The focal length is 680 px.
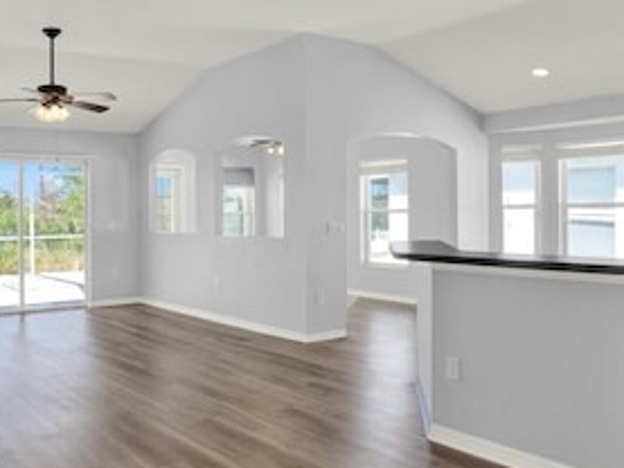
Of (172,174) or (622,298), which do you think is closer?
(622,298)

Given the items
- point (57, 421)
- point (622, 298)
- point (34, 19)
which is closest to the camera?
point (622, 298)

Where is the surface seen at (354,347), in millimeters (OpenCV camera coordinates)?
(374, 1063, 6588)

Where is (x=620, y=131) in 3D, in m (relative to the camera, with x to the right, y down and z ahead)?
(3.42, -1.17, 8.09)

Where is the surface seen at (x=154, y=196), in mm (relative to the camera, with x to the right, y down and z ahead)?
(-2280, -540, 9598)

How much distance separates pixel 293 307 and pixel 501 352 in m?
3.40

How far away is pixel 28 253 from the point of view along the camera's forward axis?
8.82m

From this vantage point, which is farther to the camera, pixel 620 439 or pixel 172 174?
pixel 172 174

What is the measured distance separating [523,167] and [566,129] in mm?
749

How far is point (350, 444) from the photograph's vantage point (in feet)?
12.9

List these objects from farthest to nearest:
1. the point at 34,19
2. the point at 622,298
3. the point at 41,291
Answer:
the point at 41,291
the point at 34,19
the point at 622,298

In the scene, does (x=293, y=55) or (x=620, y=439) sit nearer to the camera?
(x=620, y=439)

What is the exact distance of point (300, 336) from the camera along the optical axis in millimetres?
6808

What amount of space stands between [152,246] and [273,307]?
3009 millimetres

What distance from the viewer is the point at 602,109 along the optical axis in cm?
805

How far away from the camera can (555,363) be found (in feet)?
11.6

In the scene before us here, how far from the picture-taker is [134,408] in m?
4.53

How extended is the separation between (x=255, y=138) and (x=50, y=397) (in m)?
3.68

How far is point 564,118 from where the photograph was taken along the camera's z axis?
8.38 meters

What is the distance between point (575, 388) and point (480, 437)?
62 cm

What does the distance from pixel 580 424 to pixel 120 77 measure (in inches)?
250

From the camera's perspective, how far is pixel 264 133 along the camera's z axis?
23.9ft

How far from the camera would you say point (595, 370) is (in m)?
3.38
